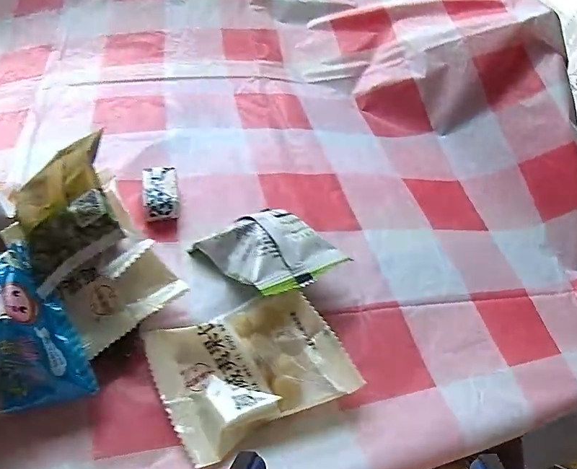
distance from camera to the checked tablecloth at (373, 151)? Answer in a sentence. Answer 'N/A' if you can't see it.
Seen from the camera, the checked tablecloth at (373, 151) lies at a depth of 35.1 centimetres.
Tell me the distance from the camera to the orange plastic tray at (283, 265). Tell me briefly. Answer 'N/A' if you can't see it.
N/A
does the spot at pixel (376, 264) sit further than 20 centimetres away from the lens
yep
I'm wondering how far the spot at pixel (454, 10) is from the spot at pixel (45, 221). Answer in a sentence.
From the spot at pixel (45, 221) to the spot at pixel (454, 10) it is 39.7 centimetres.
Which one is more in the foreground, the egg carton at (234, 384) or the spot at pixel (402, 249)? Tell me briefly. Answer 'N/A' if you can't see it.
N/A
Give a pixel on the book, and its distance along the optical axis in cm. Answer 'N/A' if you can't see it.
N/A
